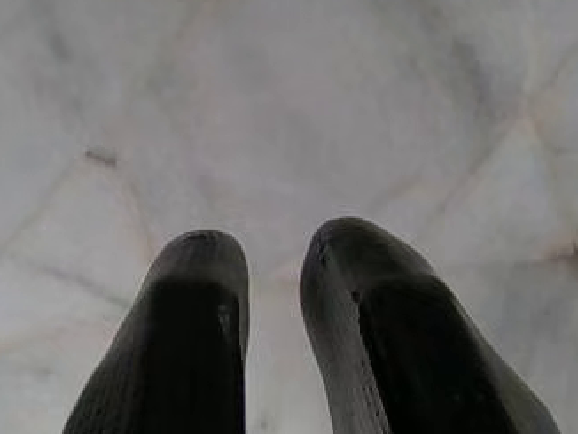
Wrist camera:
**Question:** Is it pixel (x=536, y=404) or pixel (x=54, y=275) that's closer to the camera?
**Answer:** Pixel (x=536, y=404).

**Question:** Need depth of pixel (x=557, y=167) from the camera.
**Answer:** About 692 mm.

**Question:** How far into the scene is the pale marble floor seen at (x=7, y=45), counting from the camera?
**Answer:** About 778 mm.

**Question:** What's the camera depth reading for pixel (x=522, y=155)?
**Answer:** About 697 mm.

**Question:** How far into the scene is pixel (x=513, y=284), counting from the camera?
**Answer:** About 679 mm.

